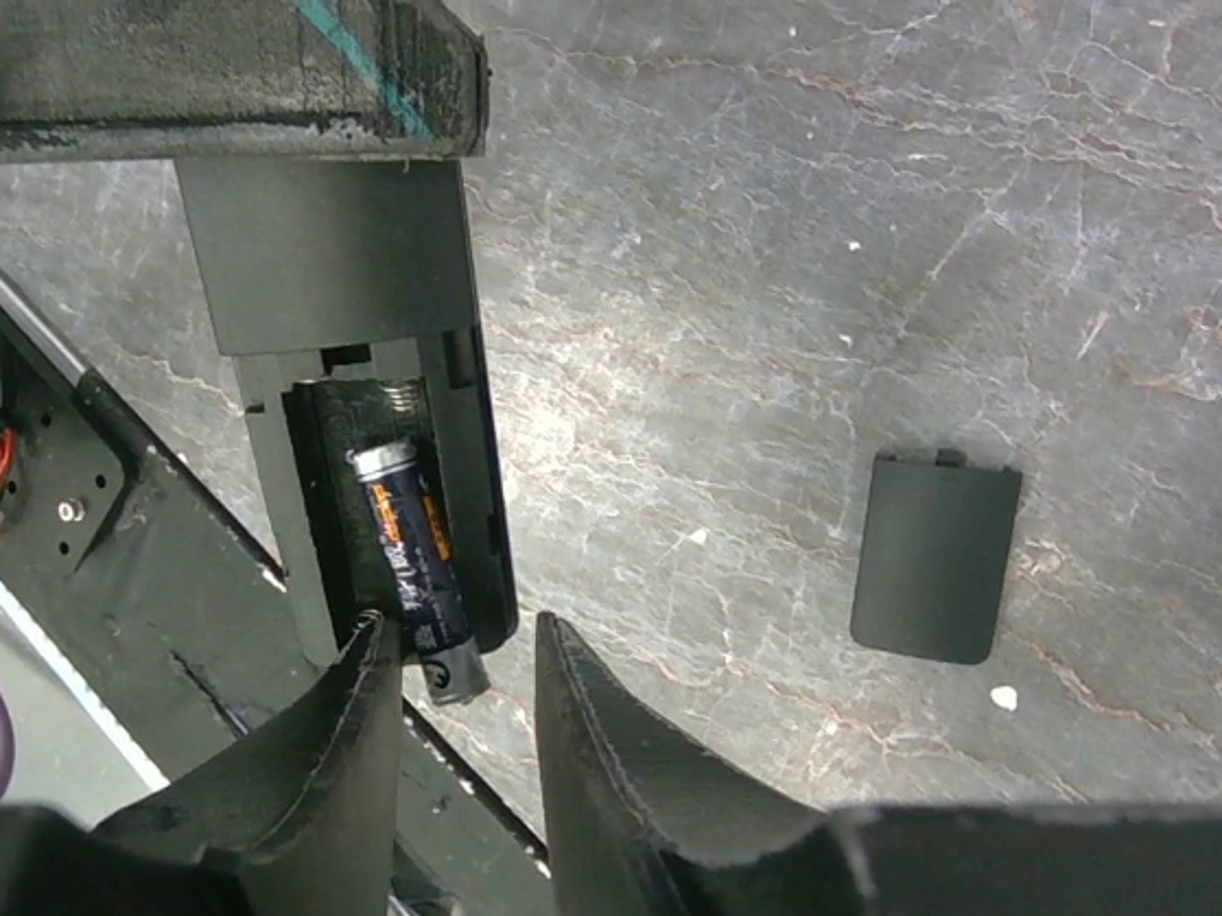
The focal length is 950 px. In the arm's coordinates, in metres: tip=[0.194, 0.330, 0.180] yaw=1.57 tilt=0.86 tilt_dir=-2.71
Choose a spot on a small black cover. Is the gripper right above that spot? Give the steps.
Small black cover: at (934, 556)
Where the gripper would land: (472, 633)
Error right in the picture ≈ 0.065 m
Error up in the picture ≈ -0.007 m, after correcting for the viewing angle (in raw pixels, the point is above the landing spot)
Picture right, in the arm's axes = (cos(yaw), sin(yaw)) = (cos(1.57), sin(1.57)) = (0.001, 1.000)
Picture up, in the arm's axes = (-sin(yaw), cos(yaw)) = (-1.000, 0.001)
Move = error right * picture right + error up * picture up = 0.065 * (0.001, 1.000) + (-0.007) * (-1.000, 0.001) = (0.007, 0.065) m
Goal = tip + move = (0.194, 0.330) + (0.007, 0.065) = (0.201, 0.395) m
Distance to move = sqrt(0.007^2 + 0.065^2) = 0.065 m
Lined up (within 0.02 m)? 0.065 >= 0.02, so no
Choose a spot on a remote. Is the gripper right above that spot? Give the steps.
Remote: at (353, 263)
Where the gripper would land: (472, 633)
Error right in the picture ≈ -0.007 m
Error up in the picture ≈ 0.056 m
Picture right, in the arm's axes = (cos(yaw), sin(yaw)) = (cos(1.57), sin(1.57)) = (0.001, 1.000)
Picture up, in the arm's axes = (-sin(yaw), cos(yaw)) = (-1.000, 0.001)
Move = error right * picture right + error up * picture up = -0.007 * (0.001, 1.000) + 0.056 * (-1.000, 0.001) = (-0.056, -0.007) m
Goal = tip + move = (0.194, 0.330) + (-0.056, -0.007) = (0.138, 0.323) m
Distance to move = sqrt((-0.056)^2 + (-0.007)^2) = 0.056 m
Lined up (within 0.02 m)? 0.056 >= 0.02, so no
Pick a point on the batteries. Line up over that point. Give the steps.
Batteries: at (409, 547)
Where the gripper would land: (472, 633)
Error right in the picture ≈ -0.007 m
Error up in the picture ≈ 0.015 m
Picture right, in the arm's axes = (cos(yaw), sin(yaw)) = (cos(1.57), sin(1.57)) = (0.001, 1.000)
Picture up, in the arm's axes = (-sin(yaw), cos(yaw)) = (-1.000, 0.001)
Move = error right * picture right + error up * picture up = -0.007 * (0.001, 1.000) + 0.015 * (-1.000, 0.001) = (-0.015, -0.007) m
Goal = tip + move = (0.194, 0.330) + (-0.015, -0.007) = (0.179, 0.323) m
Distance to move = sqrt((-0.015)^2 + (-0.007)^2) = 0.017 m
Lined up to begin with (within 0.02 m)? 0.017 < 0.02, so yes
